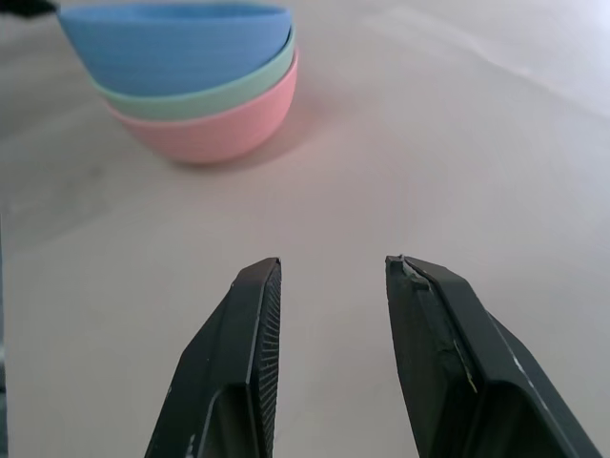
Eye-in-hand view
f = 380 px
Input: Which has the lower depth value, the surface at [180, 110] or the surface at [405, 353]?
A. the surface at [180, 110]
B. the surface at [405, 353]
Output: B. the surface at [405, 353]
Input: depth of the surface at [316, 147]
A. 0.272 m
B. 0.440 m
C. 0.168 m
D. 0.714 m
Output: A. 0.272 m
Input: Can you estimate how far the surface at [405, 353] is from the surface at [432, 338]?
A. 0.030 m
B. 0.017 m
Output: B. 0.017 m
Input: Can you estimate how far the surface at [269, 262] is from the surface at [180, 110]?
A. 0.163 m
B. 0.111 m
C. 0.239 m
Output: A. 0.163 m
Input: Give me the range from the camera to the surface at [410, 322].
A. 0.076 m
B. 0.113 m
Output: A. 0.076 m
Input: Is the surface at [71, 187] set back farther from the camera than the surface at [432, 338]?
A. No
B. Yes
Output: B. Yes
Input: What's the distance from my viewpoint to the surface at [269, 262]?
A. 0.091 m
B. 0.130 m
C. 0.187 m
D. 0.063 m
Output: A. 0.091 m
Input: Measure the surface at [316, 147] to the surface at [71, 187], straight line.
A. 0.183 m
B. 0.370 m
Output: A. 0.183 m
